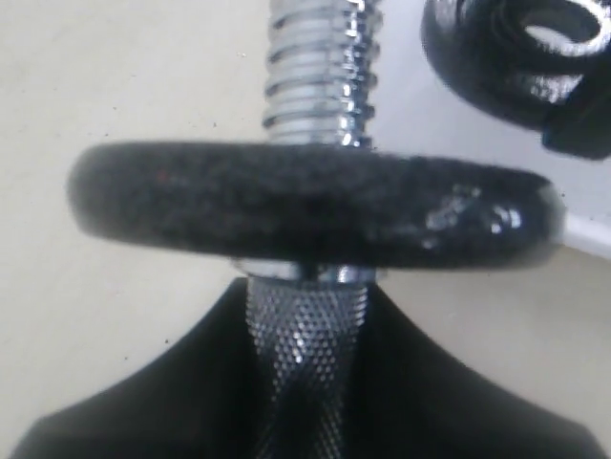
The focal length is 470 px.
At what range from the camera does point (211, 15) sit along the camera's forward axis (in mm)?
256

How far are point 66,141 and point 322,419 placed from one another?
192mm

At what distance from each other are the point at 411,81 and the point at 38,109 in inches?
7.27

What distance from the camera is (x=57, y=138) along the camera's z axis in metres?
0.23

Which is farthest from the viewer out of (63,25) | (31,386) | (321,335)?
(63,25)

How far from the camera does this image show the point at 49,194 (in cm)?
21.3

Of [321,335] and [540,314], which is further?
[540,314]

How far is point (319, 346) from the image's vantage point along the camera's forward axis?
0.09 metres

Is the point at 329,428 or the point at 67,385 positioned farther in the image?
the point at 67,385

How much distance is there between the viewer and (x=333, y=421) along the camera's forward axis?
0.09 meters

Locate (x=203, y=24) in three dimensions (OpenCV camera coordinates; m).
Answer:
(-0.054, -0.099, 0.254)

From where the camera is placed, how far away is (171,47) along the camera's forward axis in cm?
24.8

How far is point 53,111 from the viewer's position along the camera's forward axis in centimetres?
23.1

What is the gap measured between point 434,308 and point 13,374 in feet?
0.56

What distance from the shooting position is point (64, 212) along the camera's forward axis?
21.0 cm

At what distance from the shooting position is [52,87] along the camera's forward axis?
23.6 centimetres

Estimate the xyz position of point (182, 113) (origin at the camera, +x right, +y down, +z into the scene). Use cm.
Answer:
(-6.0, -4.7, 23.2)

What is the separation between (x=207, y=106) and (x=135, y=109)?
3.5 centimetres

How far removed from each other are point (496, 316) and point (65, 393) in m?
0.17

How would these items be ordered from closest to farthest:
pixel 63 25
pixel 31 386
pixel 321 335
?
pixel 321 335, pixel 31 386, pixel 63 25

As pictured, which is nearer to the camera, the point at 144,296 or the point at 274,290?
the point at 274,290

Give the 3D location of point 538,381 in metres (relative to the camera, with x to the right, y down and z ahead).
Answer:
(0.093, 0.069, 0.189)

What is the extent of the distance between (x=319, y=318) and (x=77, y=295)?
5.74 inches
